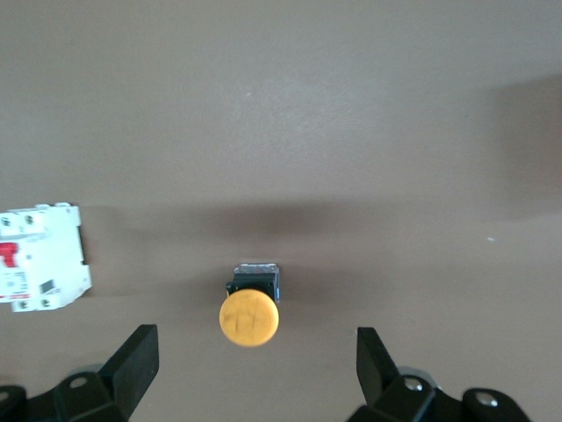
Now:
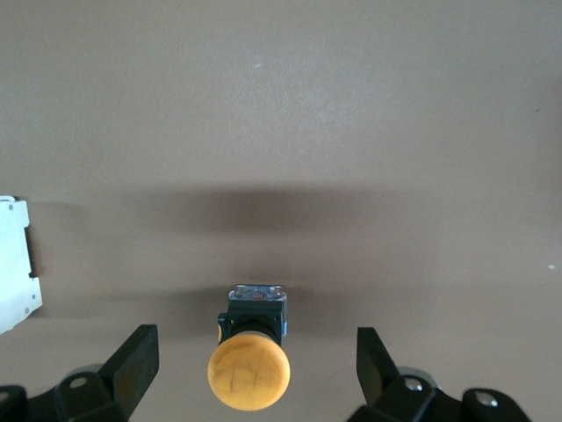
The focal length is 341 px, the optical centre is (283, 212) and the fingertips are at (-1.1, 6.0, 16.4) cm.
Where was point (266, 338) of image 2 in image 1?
[260, 292]
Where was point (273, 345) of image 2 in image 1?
[265, 296]
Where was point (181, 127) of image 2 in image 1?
[192, 143]
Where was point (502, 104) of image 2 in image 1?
[439, 112]
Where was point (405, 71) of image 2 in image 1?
[360, 92]
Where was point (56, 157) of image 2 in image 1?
[99, 171]
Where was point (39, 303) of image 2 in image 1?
[90, 285]
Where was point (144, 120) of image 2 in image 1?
[164, 140]
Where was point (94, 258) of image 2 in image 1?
[131, 247]
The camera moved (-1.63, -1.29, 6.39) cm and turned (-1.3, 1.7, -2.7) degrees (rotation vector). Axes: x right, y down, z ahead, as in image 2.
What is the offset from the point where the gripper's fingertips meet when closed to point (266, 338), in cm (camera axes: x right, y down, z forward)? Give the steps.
Match in image 1: (260, 292)
Lens distortion: small
With the camera's turn undone = (260, 292) rotated by (1.3, -1.7, 2.7) degrees = (246, 283)
Parallax in y = 283 - 338 = -55 px
Pixels from centre = 283 - 212 = 71 px
Depth = (focal length · move down - pixels from centre · move ahead) / parallax = (341 · (-1.29) - 71 · 6.39) / (-55) = (-439.89 - 453.69) / (-55) = -893.58 / (-55) = 16.2 cm
Right of the camera = (x - centre x) · depth / focal length = (266 - 283) · 16.2 / 341 = -0.8 cm
Down from the camera = (y - centre y) · depth / focal length = (338 - 212) · 16.2 / 341 = 6.0 cm
From the fingertips = (right, down, depth) - fingertips = (-0.8, 6.0, 16.2) - (-1.1, 6.0, 16.4) = (0.3, 0.0, -0.2) cm
Would the fingertips close on that exact spot? yes
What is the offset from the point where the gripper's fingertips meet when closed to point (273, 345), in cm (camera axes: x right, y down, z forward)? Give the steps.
Match in image 1: (265, 296)
Lens distortion: small
With the camera's turn undone = (265, 296) rotated by (1.3, -1.7, 2.7) degrees = (251, 287)
Parallax in y = 287 - 345 = -58 px
Pixels from centre = 287 - 212 = 75 px
Depth = (focal length · move down - pixels from centre · move ahead) / parallax = (341 · (-1.29) - 75 · 6.39) / (-58) = (-439.89 - 479.25) / (-58) = -919.14 / (-58) = 15.8 cm
Right of the camera = (x - centre x) · depth / focal length = (273 - 283) · 15.8 / 341 = -0.5 cm
Down from the camera = (y - centre y) · depth / focal length = (345 - 212) · 15.8 / 341 = 6.2 cm
From the fingertips = (right, down, depth) - fingertips = (-0.5, 6.2, 15.8) - (-1.1, 6.0, 16.4) = (0.6, 0.2, -0.6) cm
Would the fingertips close on that exact spot? yes
